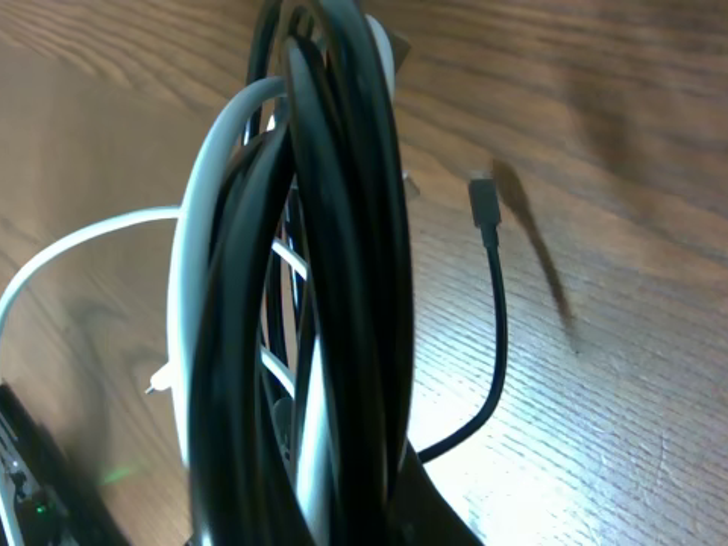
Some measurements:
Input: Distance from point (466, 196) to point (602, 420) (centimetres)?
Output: 11.2 cm
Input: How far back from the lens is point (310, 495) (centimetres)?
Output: 6.5 cm
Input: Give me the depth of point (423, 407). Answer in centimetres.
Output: 25.5 cm
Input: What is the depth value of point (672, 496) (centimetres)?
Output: 19.9 cm
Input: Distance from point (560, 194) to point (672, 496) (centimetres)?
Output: 12.5 cm
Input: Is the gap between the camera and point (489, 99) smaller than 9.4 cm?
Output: no
